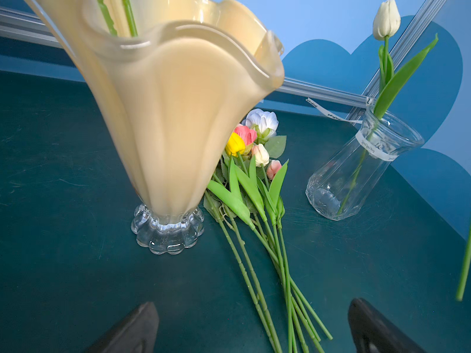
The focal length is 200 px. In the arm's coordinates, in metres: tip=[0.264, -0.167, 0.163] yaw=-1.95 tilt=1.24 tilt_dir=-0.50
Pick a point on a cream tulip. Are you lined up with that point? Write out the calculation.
Cream tulip: pixel (387, 20)
Spot straight below the gripper: (203, 344)
Offset right in the picture ≈ 0.157 m
Offset up in the picture ≈ 0.317 m
Picture right, in the arm's axes = (cos(yaw), sin(yaw)) = (cos(-1.95), sin(-1.95)) = (-0.370, -0.929)
Picture up, in the arm's axes = (-sin(yaw), cos(yaw)) = (0.929, -0.370)
Move = offset right × picture right + offset up × picture up = 0.157 × (-0.370, -0.929) + 0.317 × (0.929, -0.370) = (0.236, -0.263) m
Goal = tip + move = (0.264, -0.167) + (0.236, -0.263) = (0.500, -0.430) m
Length of the move = √(0.236² + (-0.263)²) = 0.353 m
Lined up (within 0.02 m)? 0.353 ≥ 0.02, so no
